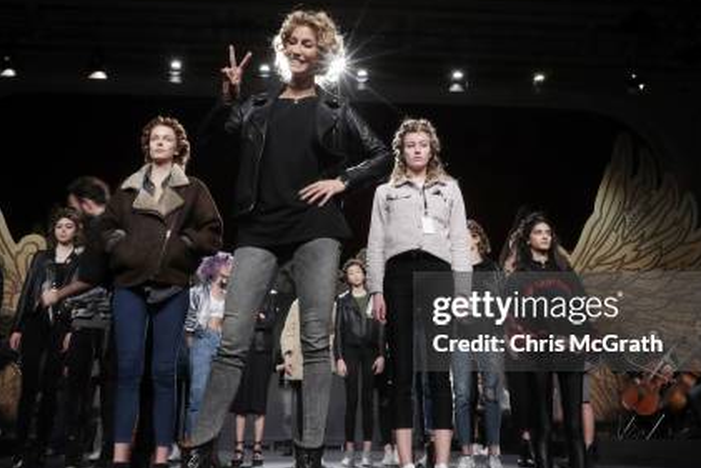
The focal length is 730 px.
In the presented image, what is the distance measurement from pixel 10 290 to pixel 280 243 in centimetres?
937

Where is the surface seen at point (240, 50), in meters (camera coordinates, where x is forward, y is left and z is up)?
(12.02, 1.83, 3.05)

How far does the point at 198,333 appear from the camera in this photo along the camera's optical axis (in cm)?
555

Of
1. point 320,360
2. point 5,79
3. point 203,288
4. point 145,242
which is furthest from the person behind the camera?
point 5,79

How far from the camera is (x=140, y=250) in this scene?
10.1ft

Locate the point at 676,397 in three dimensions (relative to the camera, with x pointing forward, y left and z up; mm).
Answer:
(7516, -3253, -1625)

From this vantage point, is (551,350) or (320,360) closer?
(320,360)

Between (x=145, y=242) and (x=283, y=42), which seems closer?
(x=283, y=42)

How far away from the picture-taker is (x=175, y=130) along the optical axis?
338 cm

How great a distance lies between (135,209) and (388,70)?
32.1 ft

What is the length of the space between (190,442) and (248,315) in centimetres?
41

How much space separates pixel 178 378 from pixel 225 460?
112 cm

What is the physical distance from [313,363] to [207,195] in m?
1.22

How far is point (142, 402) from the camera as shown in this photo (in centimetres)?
339

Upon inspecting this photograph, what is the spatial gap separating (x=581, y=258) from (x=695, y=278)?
1616 mm

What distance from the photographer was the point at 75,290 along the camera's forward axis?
317 cm

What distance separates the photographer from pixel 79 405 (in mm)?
4733

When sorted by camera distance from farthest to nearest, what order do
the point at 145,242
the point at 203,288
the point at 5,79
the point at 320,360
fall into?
the point at 5,79, the point at 203,288, the point at 145,242, the point at 320,360

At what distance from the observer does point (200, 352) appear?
549cm

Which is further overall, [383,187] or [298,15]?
[383,187]

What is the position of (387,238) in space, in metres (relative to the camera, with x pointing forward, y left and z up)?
(3.42, -0.17, -0.02)

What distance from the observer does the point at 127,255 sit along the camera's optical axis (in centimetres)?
307

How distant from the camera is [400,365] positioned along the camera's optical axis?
3.27 m
